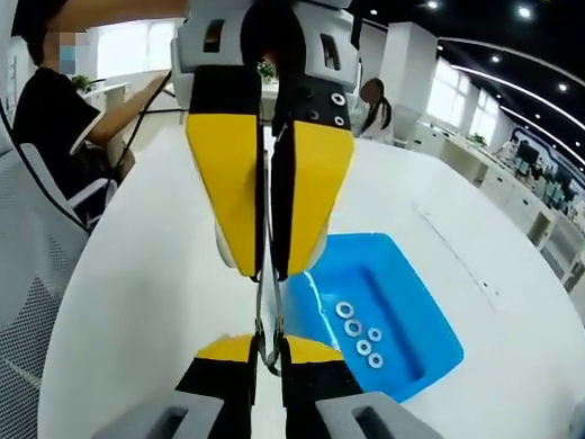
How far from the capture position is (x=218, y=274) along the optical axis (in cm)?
23.8

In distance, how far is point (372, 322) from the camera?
0.220 metres

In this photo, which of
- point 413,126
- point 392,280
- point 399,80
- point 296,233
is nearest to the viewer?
point 296,233

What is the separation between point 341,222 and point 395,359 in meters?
0.220

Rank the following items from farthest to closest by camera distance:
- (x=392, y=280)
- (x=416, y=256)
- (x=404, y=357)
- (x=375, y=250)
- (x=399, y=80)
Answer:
(x=399, y=80)
(x=416, y=256)
(x=375, y=250)
(x=392, y=280)
(x=404, y=357)

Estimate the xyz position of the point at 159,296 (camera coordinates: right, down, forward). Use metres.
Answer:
(-0.129, 0.075, 0.197)

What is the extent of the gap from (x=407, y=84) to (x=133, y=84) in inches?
183.97

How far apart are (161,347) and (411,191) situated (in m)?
0.575

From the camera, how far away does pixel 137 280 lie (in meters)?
0.203

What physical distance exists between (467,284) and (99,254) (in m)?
0.522

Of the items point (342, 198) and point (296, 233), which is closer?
point (296, 233)

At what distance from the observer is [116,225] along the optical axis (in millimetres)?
258

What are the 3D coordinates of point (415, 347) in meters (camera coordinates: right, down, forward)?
(0.129, 0.127, 0.194)

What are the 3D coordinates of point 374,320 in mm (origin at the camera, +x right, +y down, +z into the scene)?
(87, 104, 223)

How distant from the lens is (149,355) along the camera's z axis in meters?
0.147

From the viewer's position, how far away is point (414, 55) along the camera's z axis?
2814 mm

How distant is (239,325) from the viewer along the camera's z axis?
195 millimetres

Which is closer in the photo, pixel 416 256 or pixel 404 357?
pixel 404 357

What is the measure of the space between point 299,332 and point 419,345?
0.411 ft

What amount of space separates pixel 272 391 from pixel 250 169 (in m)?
0.172

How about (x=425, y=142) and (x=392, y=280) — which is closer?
(x=392, y=280)

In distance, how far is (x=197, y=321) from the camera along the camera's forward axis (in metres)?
0.188

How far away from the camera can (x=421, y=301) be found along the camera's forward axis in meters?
0.202
